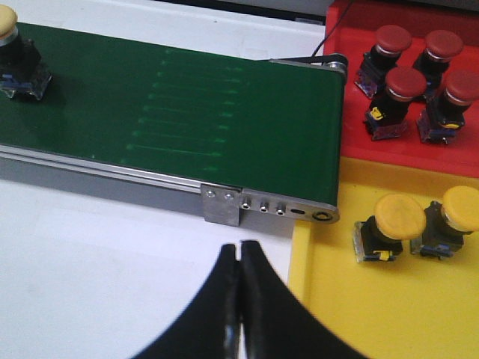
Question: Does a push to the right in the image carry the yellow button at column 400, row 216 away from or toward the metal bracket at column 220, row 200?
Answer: away from

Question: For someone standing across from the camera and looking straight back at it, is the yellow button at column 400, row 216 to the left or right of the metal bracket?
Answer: left

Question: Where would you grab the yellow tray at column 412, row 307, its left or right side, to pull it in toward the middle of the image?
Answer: left

